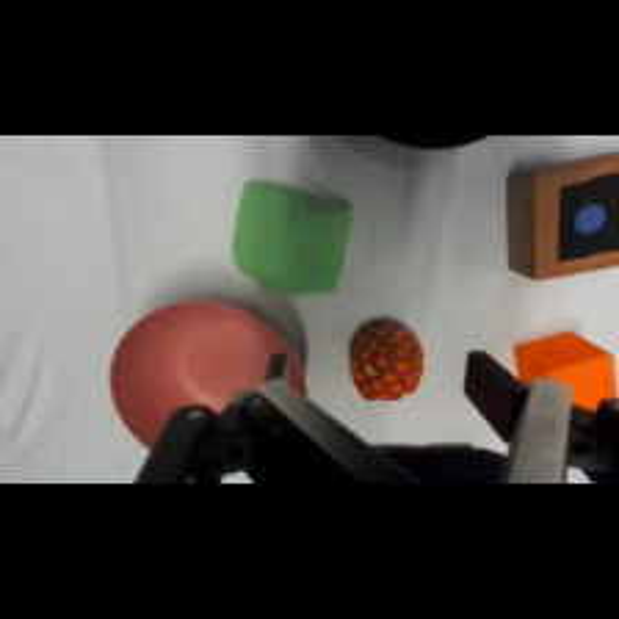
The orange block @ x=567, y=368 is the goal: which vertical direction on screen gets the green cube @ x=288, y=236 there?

down

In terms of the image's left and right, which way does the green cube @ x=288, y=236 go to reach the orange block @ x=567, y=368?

right

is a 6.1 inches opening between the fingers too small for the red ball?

nope

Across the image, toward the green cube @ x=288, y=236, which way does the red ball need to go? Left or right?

left

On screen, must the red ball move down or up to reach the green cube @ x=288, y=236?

up

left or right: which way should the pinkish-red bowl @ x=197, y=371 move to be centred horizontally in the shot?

right

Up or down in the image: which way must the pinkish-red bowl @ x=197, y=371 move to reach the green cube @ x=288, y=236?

up

